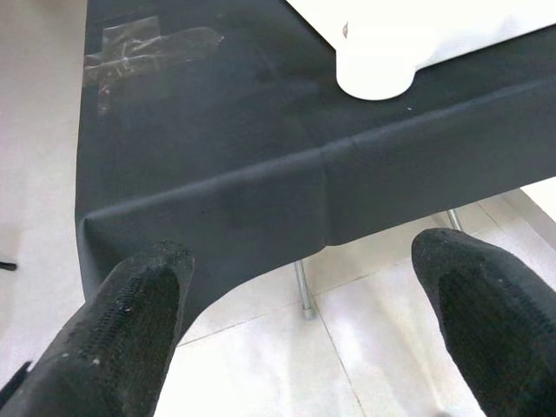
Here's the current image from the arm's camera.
Does the spot at (281, 261) sit beyond the 0.2m mark from the camera?
Options: Yes | No
=> Yes
Estimate how far the spot at (97, 228) lies from the spot at (457, 40) in the physical scene.
Options: 0.594m | 1.024m | 0.200m | 0.345m
=> 0.345m
Camera distance of the spot at (457, 40)?
Options: 0.307m | 0.213m
=> 0.307m
In terms of depth, which comes first from the camera: the spot at (97, 228) or the spot at (373, 370)?
Options: the spot at (97, 228) | the spot at (373, 370)
=> the spot at (97, 228)
Give an estimate of the distance between the spot at (281, 261) and the spot at (164, 191).
Options: 0.082m | 0.218m | 0.134m
=> 0.134m
Quick one: the spot at (313, 18) or the spot at (164, 191), which is farther out from the camera?
Options: the spot at (313, 18) | the spot at (164, 191)
=> the spot at (313, 18)
